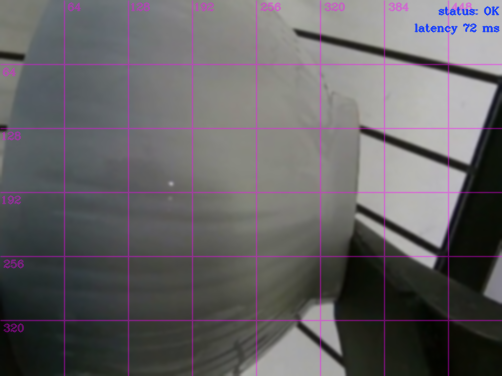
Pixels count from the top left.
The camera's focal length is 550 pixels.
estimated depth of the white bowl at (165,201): 96 mm.
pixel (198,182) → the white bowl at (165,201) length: 7 mm.
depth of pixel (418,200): 418 mm.
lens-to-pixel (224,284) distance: 103 mm.
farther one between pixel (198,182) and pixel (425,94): Pixel (425,94).
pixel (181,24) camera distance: 101 mm.
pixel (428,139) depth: 395 mm.
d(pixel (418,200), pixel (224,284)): 340 mm.
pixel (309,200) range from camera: 115 mm.
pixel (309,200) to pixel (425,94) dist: 286 mm.
